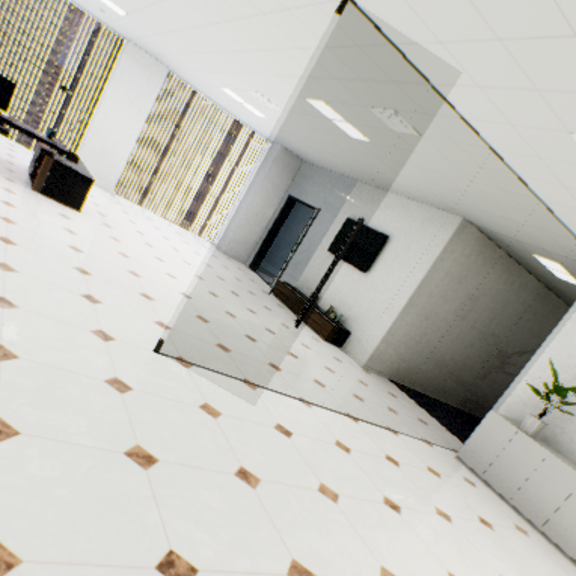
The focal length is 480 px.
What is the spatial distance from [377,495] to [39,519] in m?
2.80

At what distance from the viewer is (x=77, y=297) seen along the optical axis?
4191 mm

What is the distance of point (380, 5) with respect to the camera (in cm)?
359

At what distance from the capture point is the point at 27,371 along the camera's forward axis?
2676 millimetres

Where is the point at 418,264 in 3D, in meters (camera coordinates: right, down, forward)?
(2.23, -0.34, 8.70)

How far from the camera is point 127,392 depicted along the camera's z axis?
10.2 ft

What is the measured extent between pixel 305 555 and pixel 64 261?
3838mm

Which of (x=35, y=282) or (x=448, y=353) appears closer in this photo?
(x=35, y=282)

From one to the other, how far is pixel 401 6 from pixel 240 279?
728 cm

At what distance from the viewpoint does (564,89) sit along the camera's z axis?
3292mm

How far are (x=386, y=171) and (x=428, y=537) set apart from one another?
6.11 m

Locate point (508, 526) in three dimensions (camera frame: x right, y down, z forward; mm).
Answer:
(2302, 2520, 4934)

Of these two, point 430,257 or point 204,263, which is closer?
point 430,257

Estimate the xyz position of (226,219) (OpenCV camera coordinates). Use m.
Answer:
(-1.71, -1.77, 13.37)

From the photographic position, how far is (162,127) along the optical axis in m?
75.3

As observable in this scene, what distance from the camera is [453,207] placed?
811 cm

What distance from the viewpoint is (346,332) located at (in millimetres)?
9187

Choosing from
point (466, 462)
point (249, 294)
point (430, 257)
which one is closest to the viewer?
point (466, 462)

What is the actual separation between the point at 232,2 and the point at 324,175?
7.02 m

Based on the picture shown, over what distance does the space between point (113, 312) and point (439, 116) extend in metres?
3.53

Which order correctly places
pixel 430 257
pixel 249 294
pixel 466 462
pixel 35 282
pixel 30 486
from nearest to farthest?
pixel 30 486
pixel 35 282
pixel 466 462
pixel 430 257
pixel 249 294

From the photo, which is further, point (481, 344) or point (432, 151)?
point (481, 344)

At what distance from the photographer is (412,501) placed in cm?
411
